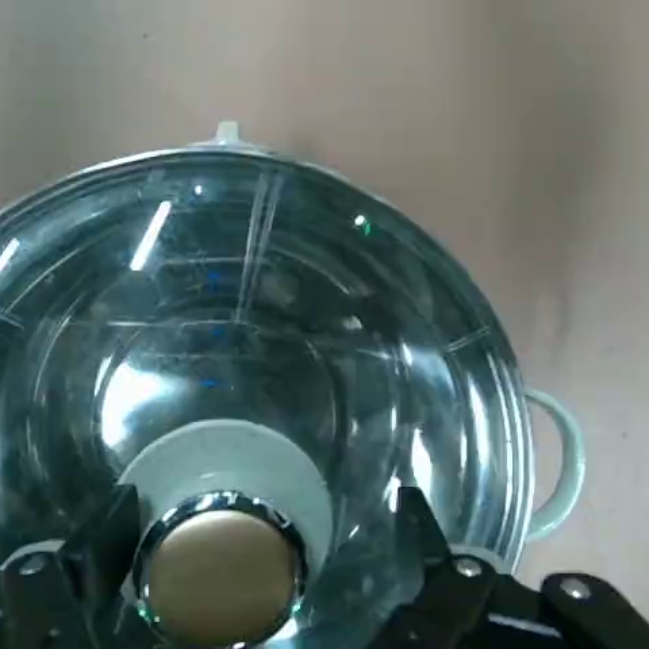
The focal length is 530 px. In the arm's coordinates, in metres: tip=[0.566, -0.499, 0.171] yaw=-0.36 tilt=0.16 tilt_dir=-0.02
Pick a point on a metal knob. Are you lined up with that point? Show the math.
Metal knob: pixel (222, 568)
Spot straight below the gripper: (269, 502)
Offset right in the image ~ -0.014 m
Offset up in the image ~ -0.008 m
Image right, in the arm's axes = (cos(yaw), sin(yaw)) = (cos(-0.36), sin(-0.36)) = (0.936, -0.352)
Image up, in the arm's axes = (-sin(yaw), cos(yaw)) = (0.352, 0.936)
Move = offset right * image right + offset up * image up = -0.014 * (0.936, -0.352) + (-0.008) * (0.352, 0.936) = (-0.016, -0.003) m
Goal = tip + move = (0.566, -0.499) + (-0.016, -0.003) = (0.550, -0.502) m
Distance to move = sqrt((-0.016)**2 + (-0.003)**2) = 0.016 m
Lined up (within 0.02 m)? 0.016 < 0.02, so yes
